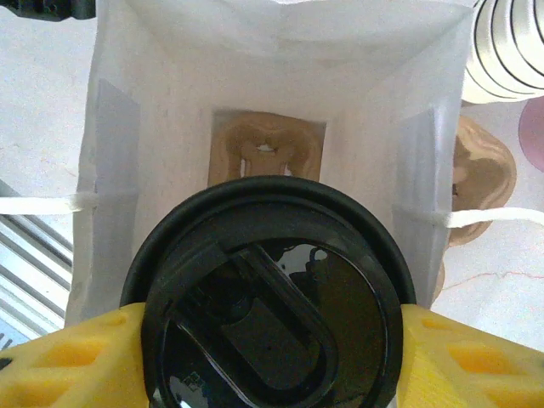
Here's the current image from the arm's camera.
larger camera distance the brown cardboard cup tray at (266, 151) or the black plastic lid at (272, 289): brown cardboard cup tray
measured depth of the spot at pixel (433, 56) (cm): 10.9
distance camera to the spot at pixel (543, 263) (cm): 38.2
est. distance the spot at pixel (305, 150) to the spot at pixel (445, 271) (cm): 21.9
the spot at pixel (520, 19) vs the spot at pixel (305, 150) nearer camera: spot at pixel (520, 19)
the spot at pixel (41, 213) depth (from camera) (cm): 8.9
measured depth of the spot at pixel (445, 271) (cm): 37.9
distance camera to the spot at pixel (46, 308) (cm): 36.6
